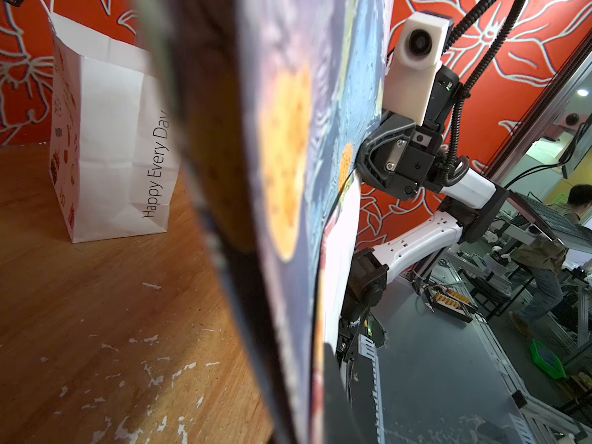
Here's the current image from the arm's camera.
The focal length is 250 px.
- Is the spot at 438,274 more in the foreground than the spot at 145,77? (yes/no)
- No
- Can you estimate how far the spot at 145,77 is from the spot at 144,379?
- approx 0.380 m
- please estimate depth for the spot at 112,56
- Looks like 0.473 m.
